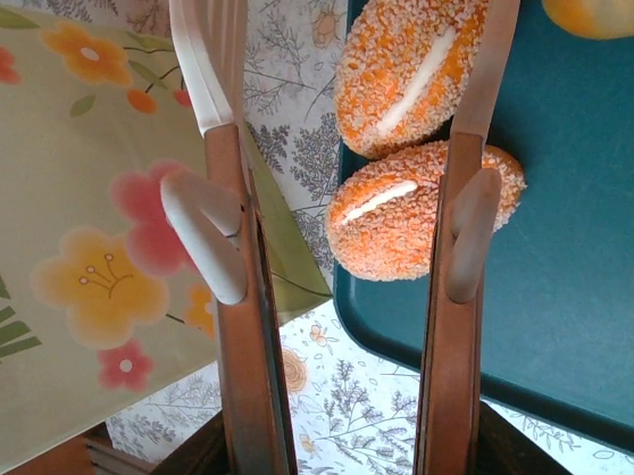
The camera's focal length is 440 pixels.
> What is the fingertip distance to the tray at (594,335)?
17.4 centimeters
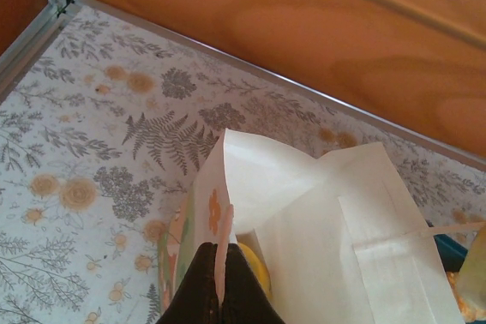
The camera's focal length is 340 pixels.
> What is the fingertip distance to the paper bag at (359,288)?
14.8 centimeters
